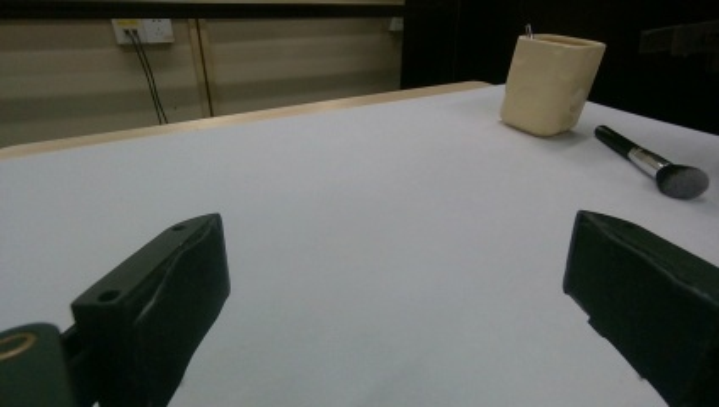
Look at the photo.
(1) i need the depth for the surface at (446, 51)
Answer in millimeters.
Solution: 1491 millimeters
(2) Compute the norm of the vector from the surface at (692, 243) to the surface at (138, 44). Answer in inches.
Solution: 57.3 inches
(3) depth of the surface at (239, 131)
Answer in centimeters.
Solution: 42.0 centimeters
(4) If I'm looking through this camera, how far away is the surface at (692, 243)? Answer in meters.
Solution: 0.287 meters
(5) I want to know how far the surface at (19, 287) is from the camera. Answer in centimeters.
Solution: 20.8 centimeters
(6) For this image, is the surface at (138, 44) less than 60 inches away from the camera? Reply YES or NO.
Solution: YES
